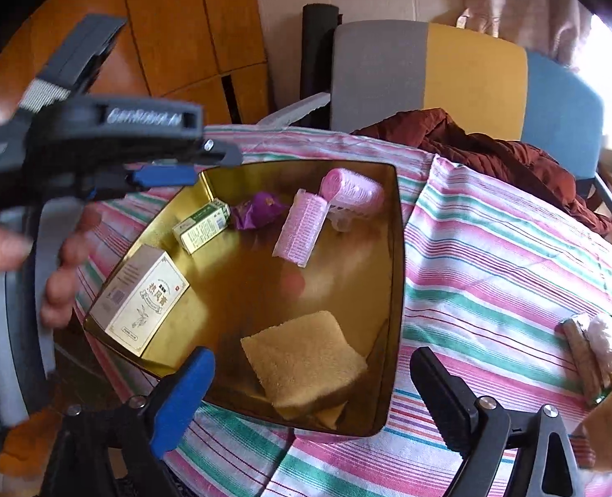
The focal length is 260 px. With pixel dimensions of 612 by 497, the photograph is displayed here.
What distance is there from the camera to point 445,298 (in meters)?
0.201

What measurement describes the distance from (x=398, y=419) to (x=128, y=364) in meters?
0.254

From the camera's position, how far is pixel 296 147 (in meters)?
0.469

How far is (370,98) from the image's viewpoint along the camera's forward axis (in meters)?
0.842

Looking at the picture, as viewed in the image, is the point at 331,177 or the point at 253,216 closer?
the point at 331,177

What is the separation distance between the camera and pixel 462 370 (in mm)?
154

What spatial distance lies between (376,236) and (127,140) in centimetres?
24.3

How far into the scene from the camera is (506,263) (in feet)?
0.729

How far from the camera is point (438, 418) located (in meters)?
0.066

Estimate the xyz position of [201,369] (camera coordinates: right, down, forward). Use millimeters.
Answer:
(-43, 48, 89)

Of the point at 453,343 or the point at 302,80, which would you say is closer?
the point at 453,343

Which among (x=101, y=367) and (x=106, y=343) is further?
(x=101, y=367)

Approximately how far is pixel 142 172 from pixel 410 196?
30.3 cm

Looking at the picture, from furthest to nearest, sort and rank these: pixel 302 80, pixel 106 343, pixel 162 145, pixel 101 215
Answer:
pixel 302 80, pixel 101 215, pixel 106 343, pixel 162 145

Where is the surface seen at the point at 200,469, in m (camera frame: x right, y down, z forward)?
(-0.082, 0.162, 0.124)

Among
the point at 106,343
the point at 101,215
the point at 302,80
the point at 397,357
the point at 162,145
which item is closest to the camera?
the point at 162,145

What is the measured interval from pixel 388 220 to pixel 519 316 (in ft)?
0.591

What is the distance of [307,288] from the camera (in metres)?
0.236

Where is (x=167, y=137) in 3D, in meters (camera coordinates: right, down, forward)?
(-0.059, -0.049, 0.089)

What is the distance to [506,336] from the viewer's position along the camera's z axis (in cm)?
16.5

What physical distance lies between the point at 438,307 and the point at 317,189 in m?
0.211

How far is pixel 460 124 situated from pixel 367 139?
54.2 centimetres

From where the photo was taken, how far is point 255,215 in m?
0.293
